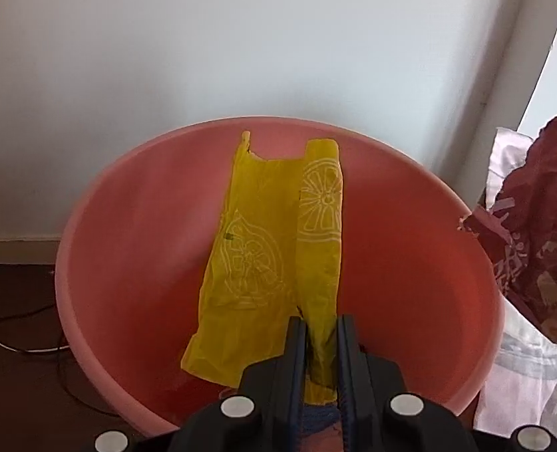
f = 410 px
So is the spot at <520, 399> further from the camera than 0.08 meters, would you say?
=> Yes
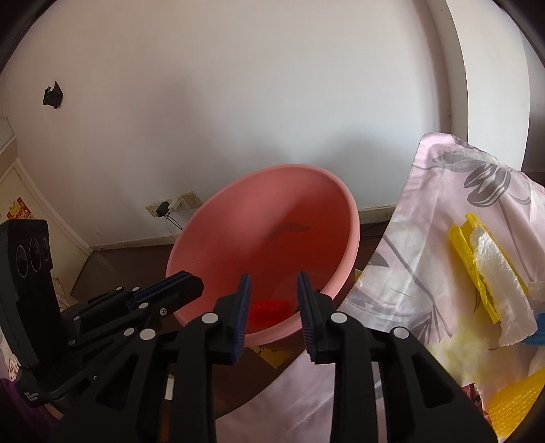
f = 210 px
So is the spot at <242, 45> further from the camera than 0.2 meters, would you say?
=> Yes
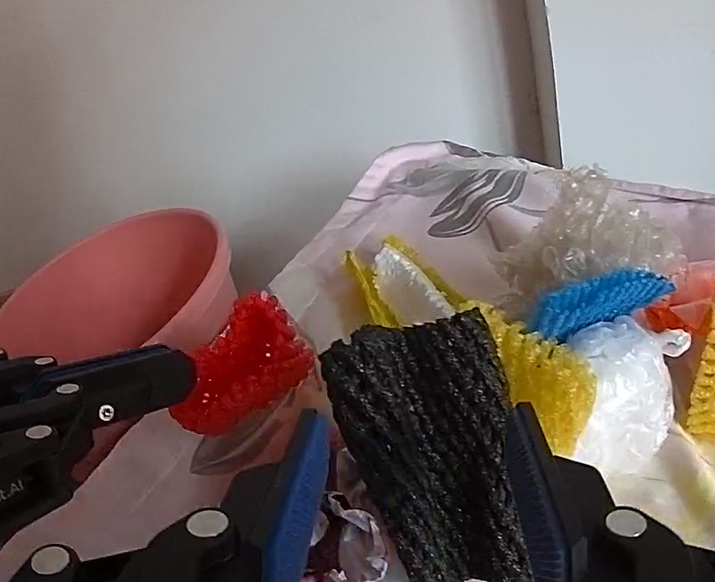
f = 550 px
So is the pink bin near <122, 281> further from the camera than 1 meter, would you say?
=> No
